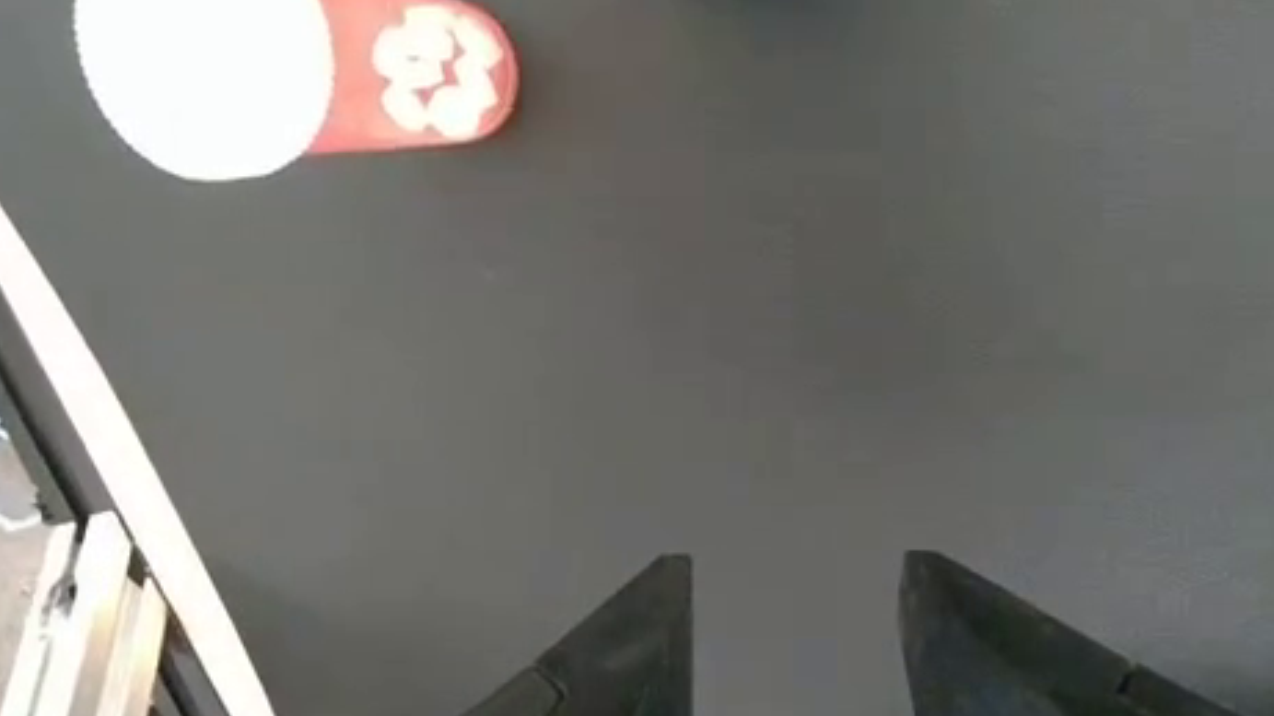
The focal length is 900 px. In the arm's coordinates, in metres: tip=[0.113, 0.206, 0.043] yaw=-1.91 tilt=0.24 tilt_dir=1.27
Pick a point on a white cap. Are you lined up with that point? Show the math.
White cap: pixel (197, 12)
Going straight down, the gripper lands at: (840, 432)
Gap right in the picture ≈ -0.064 m
Gap up in the picture ≈ 0.064 m
Picture right, in the arm's axes = (cos(yaw), sin(yaw)) = (cos(-1.91), sin(-1.91)) = (-0.333, -0.943)
Picture up, in the arm's axes = (-sin(yaw), cos(yaw)) = (0.943, -0.333)
Move = gap right × picture right + gap up × picture up = -0.064 × (-0.333, -0.943) + 0.064 × (0.943, -0.333) = (0.082, 0.039) m
New position = tip + move = (0.113, 0.206) + (0.082, 0.039) = (0.195, 0.245) m
Length of the move = √(0.082² + 0.039²) = 0.091 m
Lined up (within 0.02 m)? 0.091 ≥ 0.02, so no
